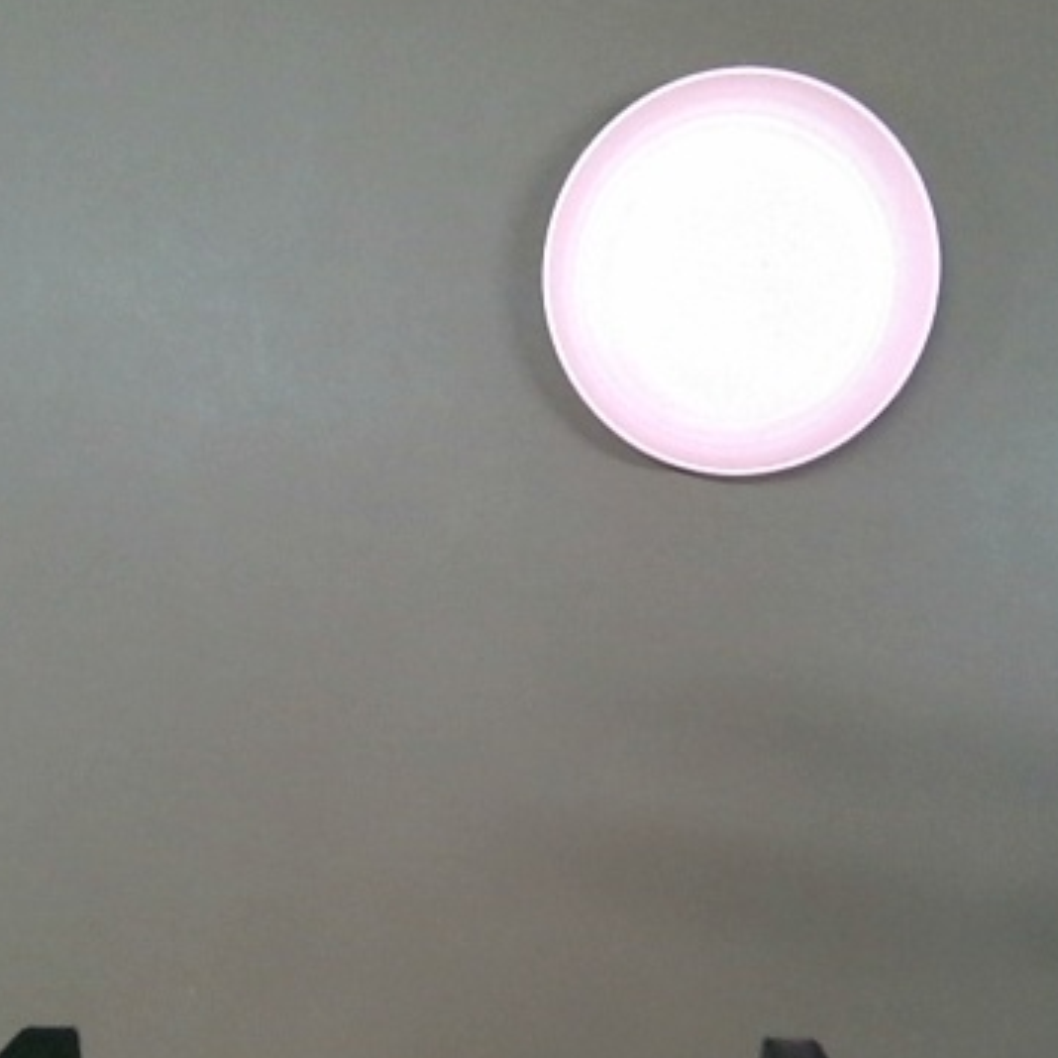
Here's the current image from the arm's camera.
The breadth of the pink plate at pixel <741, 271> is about 20.1 cm.
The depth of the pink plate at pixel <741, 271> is 59.7 cm.
